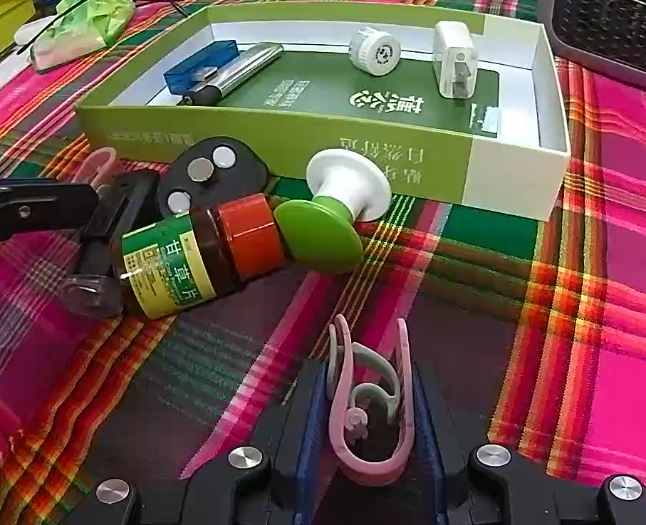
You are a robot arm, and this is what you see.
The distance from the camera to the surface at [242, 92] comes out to 246 millimetres.
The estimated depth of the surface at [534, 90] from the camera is 227 millimetres.
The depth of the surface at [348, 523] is 103 millimetres.
